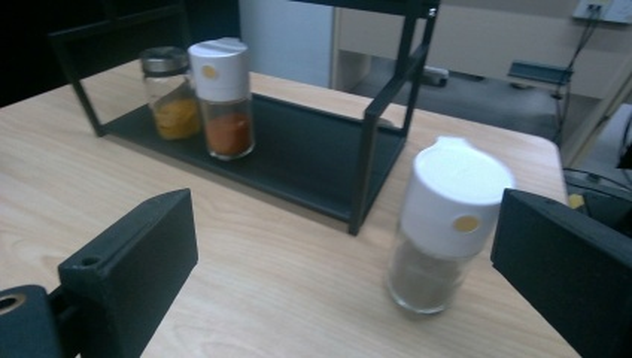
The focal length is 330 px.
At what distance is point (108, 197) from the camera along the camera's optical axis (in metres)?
0.34

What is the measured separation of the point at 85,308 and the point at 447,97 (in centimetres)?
225.4

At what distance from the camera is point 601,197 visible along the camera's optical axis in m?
1.31

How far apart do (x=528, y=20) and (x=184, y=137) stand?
1448 mm

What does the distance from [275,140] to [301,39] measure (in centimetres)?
151.3

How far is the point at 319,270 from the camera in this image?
273 millimetres

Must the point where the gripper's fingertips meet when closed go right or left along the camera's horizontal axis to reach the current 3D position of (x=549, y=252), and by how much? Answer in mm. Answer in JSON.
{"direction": "right", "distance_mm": 46}

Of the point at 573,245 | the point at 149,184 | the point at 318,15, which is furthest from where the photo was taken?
the point at 318,15

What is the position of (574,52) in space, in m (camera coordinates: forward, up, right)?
(1.259, 0.494, 1.013)

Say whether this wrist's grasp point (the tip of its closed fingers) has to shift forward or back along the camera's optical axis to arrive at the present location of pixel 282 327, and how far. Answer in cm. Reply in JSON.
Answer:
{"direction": "forward", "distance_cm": 12.2}

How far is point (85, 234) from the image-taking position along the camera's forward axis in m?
0.30

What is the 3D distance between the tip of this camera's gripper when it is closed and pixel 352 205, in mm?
169

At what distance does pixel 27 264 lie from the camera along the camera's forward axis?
270 mm

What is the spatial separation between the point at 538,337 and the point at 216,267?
9.87 inches

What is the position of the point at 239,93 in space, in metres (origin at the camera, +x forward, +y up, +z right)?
(0.329, 0.087, -0.078)

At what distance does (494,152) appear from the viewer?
0.42m

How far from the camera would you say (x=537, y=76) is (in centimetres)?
134.8

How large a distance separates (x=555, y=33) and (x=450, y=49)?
1.276 feet

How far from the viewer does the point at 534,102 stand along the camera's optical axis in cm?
202.6

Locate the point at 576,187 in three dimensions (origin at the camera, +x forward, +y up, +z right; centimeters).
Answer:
(137.1, -3.4, 111.0)

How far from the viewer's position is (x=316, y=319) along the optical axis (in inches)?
9.42

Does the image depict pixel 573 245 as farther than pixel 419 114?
No

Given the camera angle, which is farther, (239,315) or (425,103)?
(425,103)

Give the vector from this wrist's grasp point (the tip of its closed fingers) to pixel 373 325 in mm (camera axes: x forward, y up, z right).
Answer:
(124, -101, 33)

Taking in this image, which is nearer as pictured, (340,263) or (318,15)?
(340,263)

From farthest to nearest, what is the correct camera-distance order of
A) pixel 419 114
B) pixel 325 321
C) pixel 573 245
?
pixel 419 114 → pixel 325 321 → pixel 573 245

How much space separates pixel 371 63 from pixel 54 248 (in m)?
2.54
